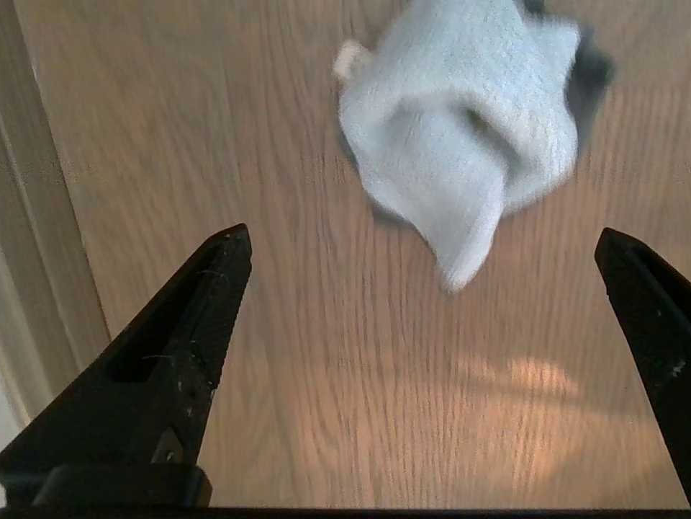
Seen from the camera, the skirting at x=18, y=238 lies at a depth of 28 centimeters.
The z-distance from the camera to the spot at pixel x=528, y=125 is 19 centimeters.
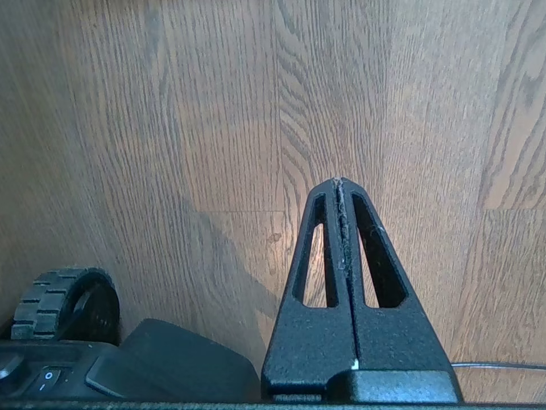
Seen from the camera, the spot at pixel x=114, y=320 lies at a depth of 53 centimeters.
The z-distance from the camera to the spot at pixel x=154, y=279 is 54 centimeters.
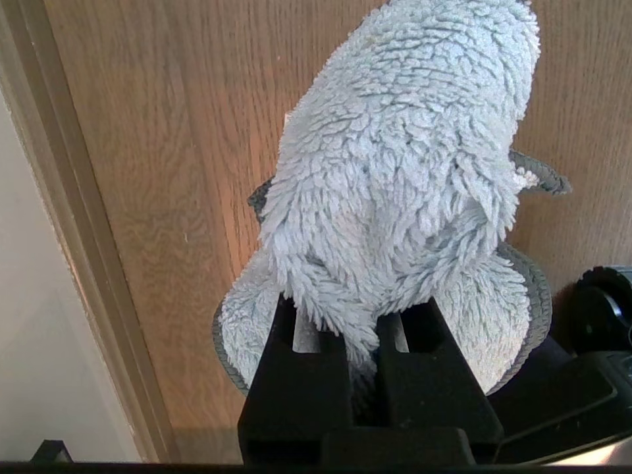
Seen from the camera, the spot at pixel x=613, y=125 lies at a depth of 45 centimeters.
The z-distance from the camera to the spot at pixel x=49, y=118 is 39 centimeters.
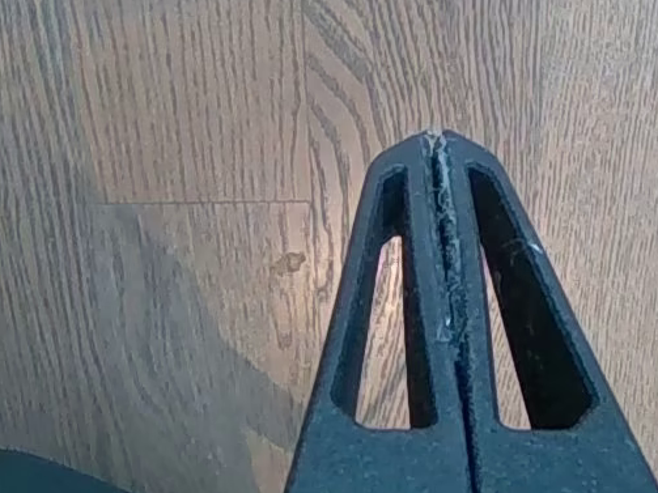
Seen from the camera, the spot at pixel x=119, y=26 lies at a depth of 44 centimeters.
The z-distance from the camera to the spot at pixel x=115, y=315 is 52 centimeters.
